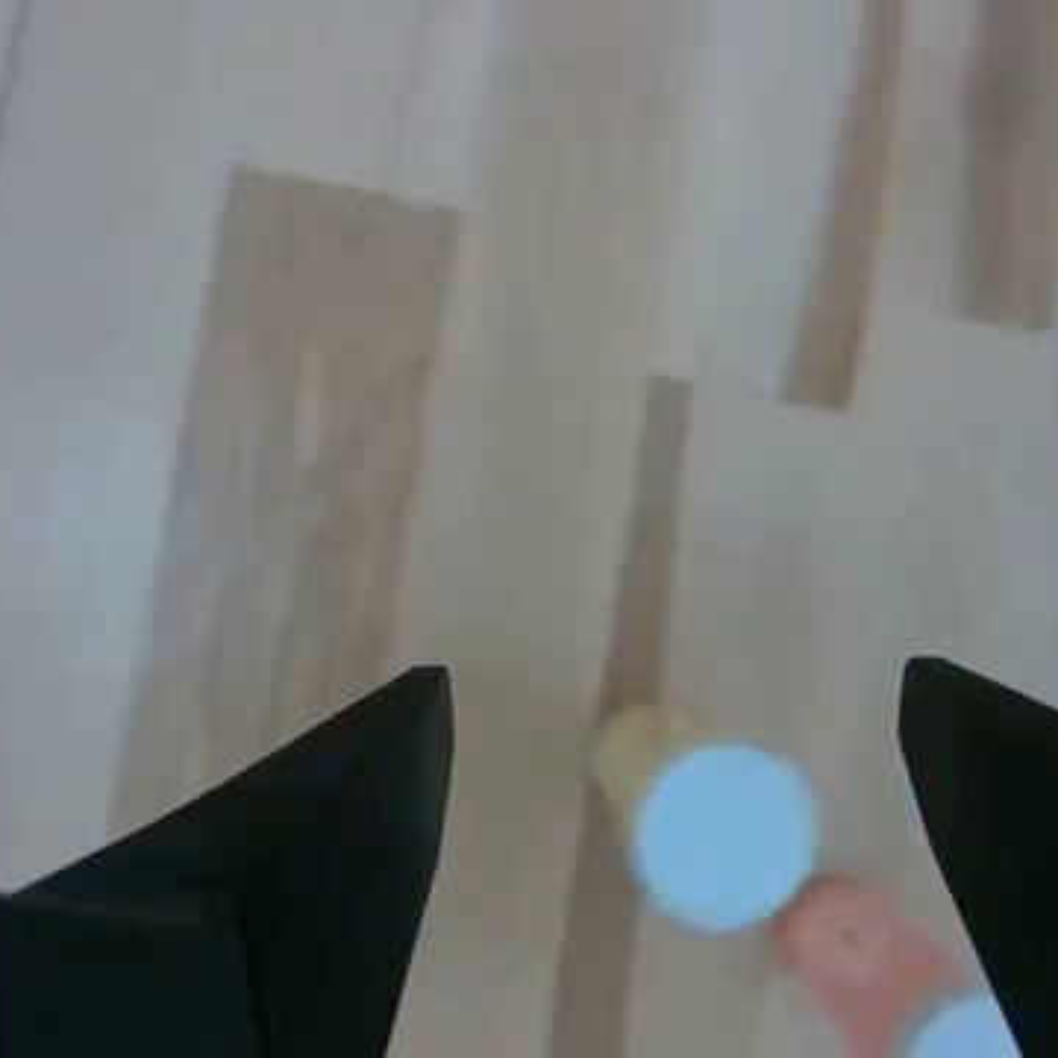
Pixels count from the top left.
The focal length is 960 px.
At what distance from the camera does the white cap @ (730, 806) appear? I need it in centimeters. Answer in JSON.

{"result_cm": 13.7}

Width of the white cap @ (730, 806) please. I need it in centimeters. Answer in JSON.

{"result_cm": 2.7}

